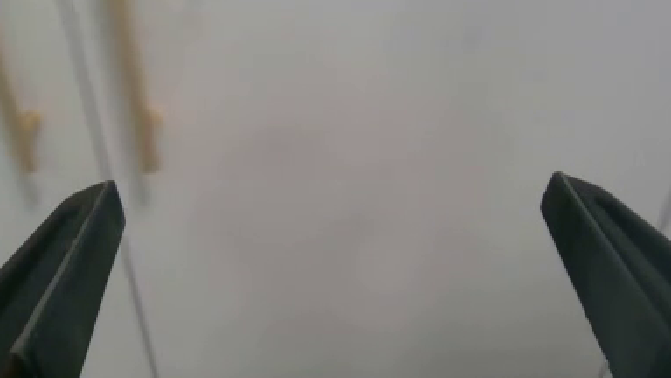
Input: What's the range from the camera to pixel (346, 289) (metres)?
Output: Roughly 0.443 metres.
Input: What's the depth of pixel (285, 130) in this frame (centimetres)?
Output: Roughly 36.5 centimetres.
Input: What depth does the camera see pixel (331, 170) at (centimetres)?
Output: Roughly 38.3 centimetres.
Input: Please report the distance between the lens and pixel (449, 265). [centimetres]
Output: Roughly 43.4 centimetres.
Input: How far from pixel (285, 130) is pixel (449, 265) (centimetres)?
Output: Roughly 16.6 centimetres.
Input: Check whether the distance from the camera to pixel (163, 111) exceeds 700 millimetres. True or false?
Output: False.
